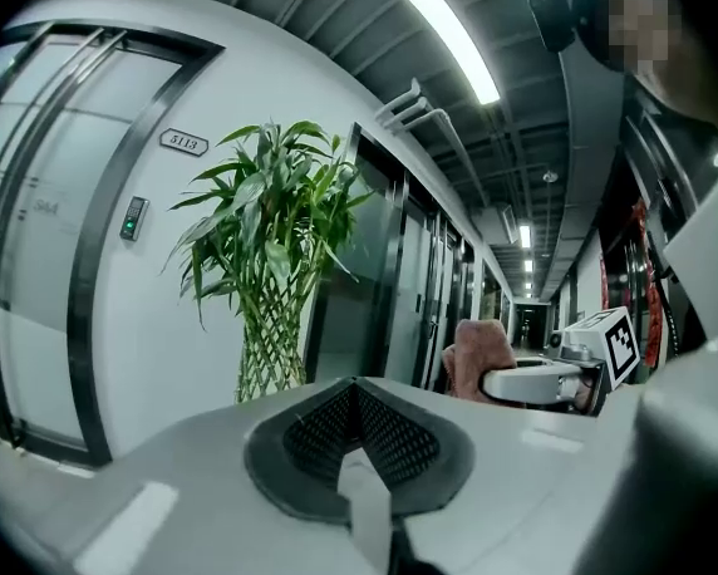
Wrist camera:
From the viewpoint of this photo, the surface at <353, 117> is 1.28 metres away.
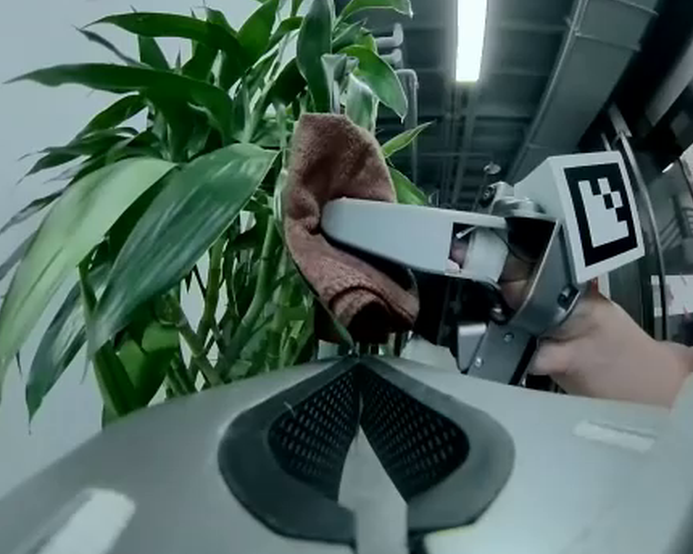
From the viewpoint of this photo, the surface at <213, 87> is 0.16 metres away.
